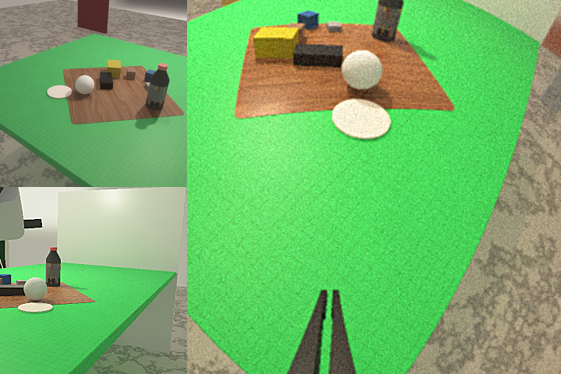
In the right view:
The gripper is lined up with the coaster once it moves 3 cm right and 6 cm up.
The in-plane displacement between the gripper axis and the ball amounts to 3 cm right and 15 cm up.
